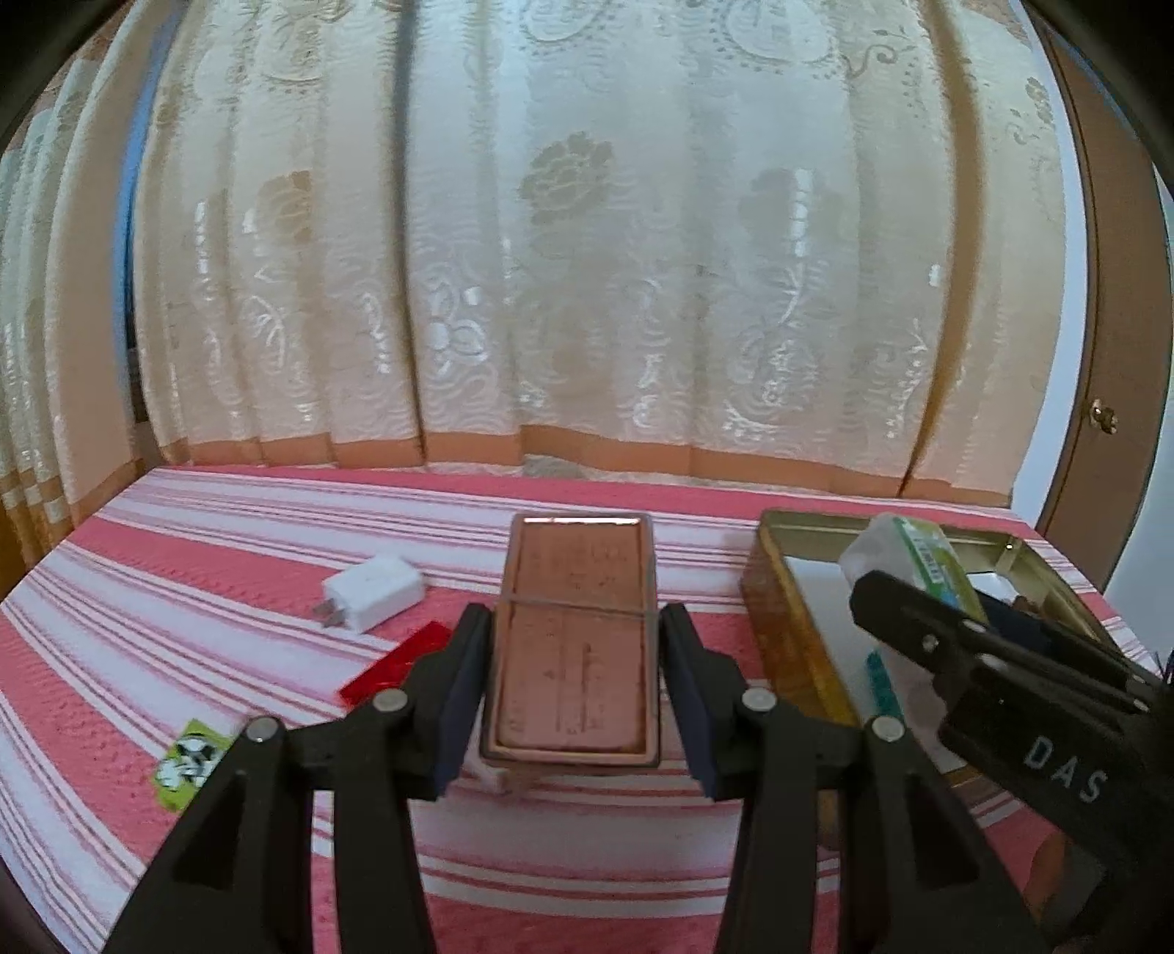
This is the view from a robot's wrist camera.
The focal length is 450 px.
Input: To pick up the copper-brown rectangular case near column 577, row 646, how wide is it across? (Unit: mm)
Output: Close to 40 mm.
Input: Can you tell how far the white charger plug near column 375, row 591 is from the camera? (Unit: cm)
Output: 21.7 cm or so.
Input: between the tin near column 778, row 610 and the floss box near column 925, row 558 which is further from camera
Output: The tin, I'd say.
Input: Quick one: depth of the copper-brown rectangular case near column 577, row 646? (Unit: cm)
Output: The camera is 10.5 cm from the copper-brown rectangular case near column 577, row 646.
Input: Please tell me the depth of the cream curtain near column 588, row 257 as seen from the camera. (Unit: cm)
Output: About 31.9 cm from the camera.
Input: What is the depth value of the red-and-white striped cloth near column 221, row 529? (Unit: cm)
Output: That's 28.5 cm.
